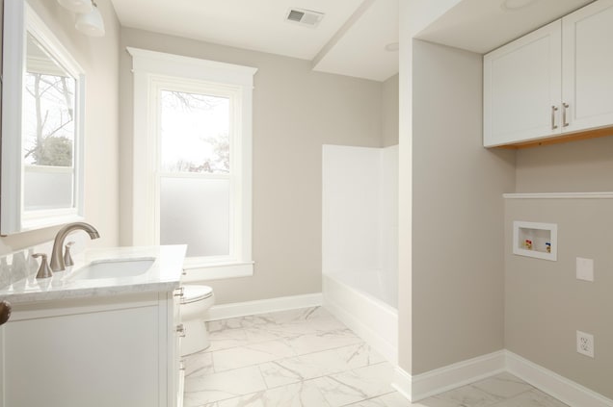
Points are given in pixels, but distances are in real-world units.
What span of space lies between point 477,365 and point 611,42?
6.48 feet

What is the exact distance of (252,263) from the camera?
301 centimetres

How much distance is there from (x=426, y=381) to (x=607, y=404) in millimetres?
910

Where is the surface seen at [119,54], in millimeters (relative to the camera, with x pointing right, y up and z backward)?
(-1622, 1299, -2605)

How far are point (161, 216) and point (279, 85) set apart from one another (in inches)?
69.5

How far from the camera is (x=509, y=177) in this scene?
2.14 m

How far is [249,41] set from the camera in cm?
290

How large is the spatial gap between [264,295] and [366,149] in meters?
1.99

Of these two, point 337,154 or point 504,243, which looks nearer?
point 504,243

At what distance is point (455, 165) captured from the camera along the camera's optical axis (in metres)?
1.97

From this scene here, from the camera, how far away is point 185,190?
2.90 meters

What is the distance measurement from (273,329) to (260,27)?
2.71m

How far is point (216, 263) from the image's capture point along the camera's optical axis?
2.96 metres

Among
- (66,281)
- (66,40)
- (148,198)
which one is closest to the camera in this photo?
(66,281)

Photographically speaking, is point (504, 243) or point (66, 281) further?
point (504, 243)

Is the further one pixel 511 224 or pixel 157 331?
pixel 511 224

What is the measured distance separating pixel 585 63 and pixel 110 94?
307 centimetres

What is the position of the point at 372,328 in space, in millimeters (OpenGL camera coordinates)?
(532, -1011, -2412)

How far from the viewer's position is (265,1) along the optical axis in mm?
2307

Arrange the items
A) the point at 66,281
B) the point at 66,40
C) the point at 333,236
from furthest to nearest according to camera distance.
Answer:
the point at 333,236 → the point at 66,40 → the point at 66,281

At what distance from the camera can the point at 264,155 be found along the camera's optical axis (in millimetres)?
3083

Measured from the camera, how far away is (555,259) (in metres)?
1.87

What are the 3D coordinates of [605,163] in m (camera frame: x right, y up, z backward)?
(1.71, 0.23, -1.71)
